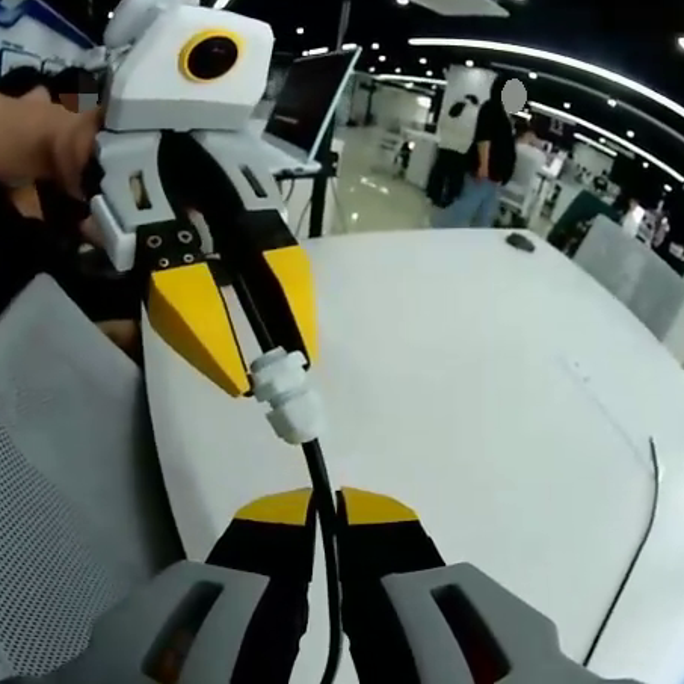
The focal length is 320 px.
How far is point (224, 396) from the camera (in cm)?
32.6
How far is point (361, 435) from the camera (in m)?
0.308
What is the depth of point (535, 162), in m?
2.014
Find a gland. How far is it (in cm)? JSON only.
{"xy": [283, 387], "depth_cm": 10.3}
